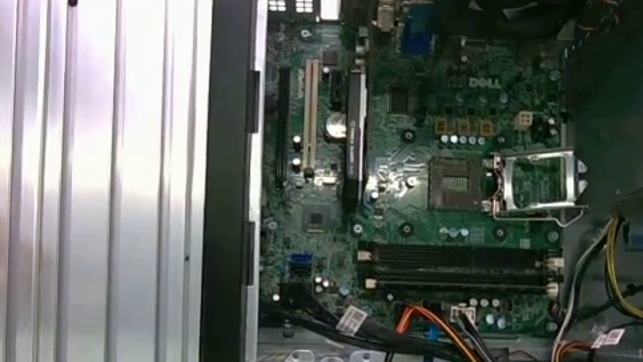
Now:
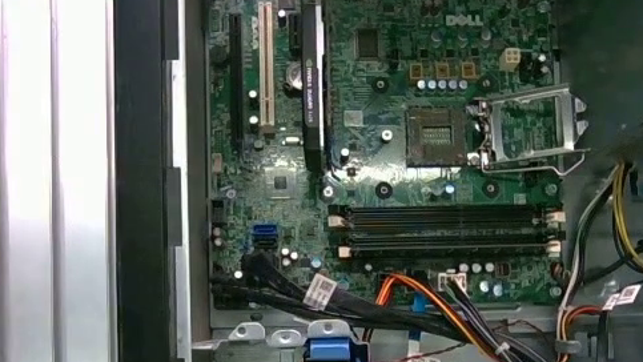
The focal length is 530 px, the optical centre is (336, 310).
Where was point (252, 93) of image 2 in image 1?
[296, 138]
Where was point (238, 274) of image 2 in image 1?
[276, 297]
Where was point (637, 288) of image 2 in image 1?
[621, 331]
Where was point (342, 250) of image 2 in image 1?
[369, 282]
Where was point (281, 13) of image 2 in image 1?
[325, 69]
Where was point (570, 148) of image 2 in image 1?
[571, 204]
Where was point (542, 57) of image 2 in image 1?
[551, 121]
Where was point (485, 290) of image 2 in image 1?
[490, 322]
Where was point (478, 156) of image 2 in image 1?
[491, 204]
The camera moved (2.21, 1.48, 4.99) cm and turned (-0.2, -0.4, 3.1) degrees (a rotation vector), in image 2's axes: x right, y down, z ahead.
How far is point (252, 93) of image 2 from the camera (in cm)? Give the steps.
Same point in image 1: (296, 138)
Lens distortion: small
Corrected for the turn = (296, 138) rotated by (0.2, 0.4, -3.1) degrees = (290, 138)
Shift in y = 138 - 93 = 45 px
Pixels from centre = 138 - 310 = -172 px
Depth = (focal length * move down - pixels from centre * move ahead) / shift = (530 * 1.48 - (-172) * 4.99) / 45 = (784.4 - (-858.28)) / 45 = 1642.68 / 45 = 36.5 cm
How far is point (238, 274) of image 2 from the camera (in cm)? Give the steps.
Same point in image 1: (276, 297)
Lens distortion: small
Corrected for the turn = (276, 297) rotated by (0.2, 0.4, -3.1) degrees = (279, 298)
Shift in x = 279 - 238 = 41 px
Pixels from centre = 279 - 336 = -57 px
Depth = (focal length * move right - pixels from centre * move ahead) / shift = (530 * 2.21 - (-57) * 4.99) / 41 = (1171.3 - (-284.43)) / 41 = 1455.73 / 41 = 35.5 cm
